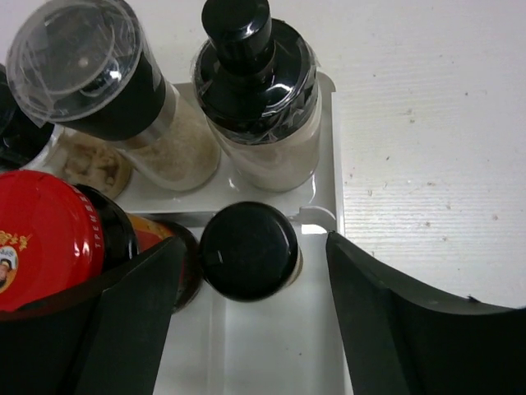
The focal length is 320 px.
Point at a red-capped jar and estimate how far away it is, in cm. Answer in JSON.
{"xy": [41, 239], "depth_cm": 11.0}
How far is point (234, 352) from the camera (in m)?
0.221
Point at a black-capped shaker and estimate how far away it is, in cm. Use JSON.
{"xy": [255, 82], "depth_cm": 13.7}
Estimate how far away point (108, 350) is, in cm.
8.2
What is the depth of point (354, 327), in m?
0.107
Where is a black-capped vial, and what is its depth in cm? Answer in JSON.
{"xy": [246, 255], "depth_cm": 12.8}
